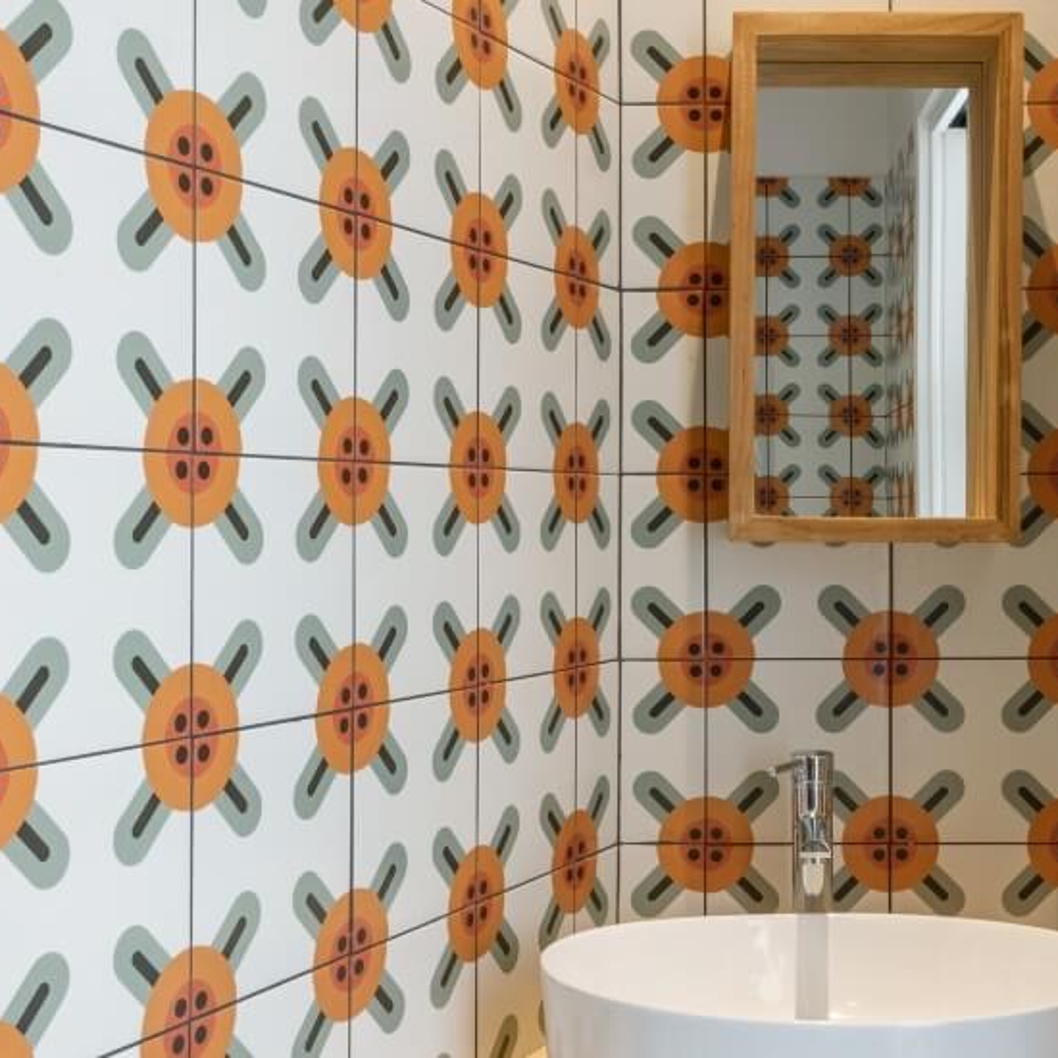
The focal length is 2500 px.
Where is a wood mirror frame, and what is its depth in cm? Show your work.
Position in the image: (987, 243)
Endpoints: (883, 16), (906, 539)
Size in the image = √((906 - 883)² + (539 - 16)²) = 524 px
Actual size ≈ 49.1 cm
Distance from the camera = focal length · actual size / size in the image = 2500 · 49.1 / 524 = 234.3 cm
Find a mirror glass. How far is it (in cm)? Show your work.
Position in the image: (862, 299)
Endpoints: (862, 87), (862, 514)
Size in the image = 514 - 87 = 427 px
Actual size ≈ 40.5 cm
Distance from the camera = focal length · actual size / size in the image = 2500 · 40.5 / 427 = 237.1 cm
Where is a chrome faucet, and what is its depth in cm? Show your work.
Position in the image: (812, 830)
Endpoints: (810, 751), (814, 912)
Size in the image = √((814 - 810)² + (912 - 751)²) = 161 px
Actual size ≈ 14.7 cm
Distance from the camera = focal length · actual size / size in the image = 2500 · 14.7 / 161 = 228.3 cm
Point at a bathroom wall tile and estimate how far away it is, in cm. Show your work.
Position in the image: (77, 297)
Endpoints: (58, 131), (89, 443)
Size in the image = √((89 - 58)² + (443 - 131)²) = 314 px
Actual size ≈ 22.3 cm
Distance from the camera = focal length · actual size / size in the image = 2500 · 22.3 / 314 = 177.5 cm
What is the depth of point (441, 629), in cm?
213.6
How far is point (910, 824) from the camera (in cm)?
241.8
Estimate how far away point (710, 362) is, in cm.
241.5
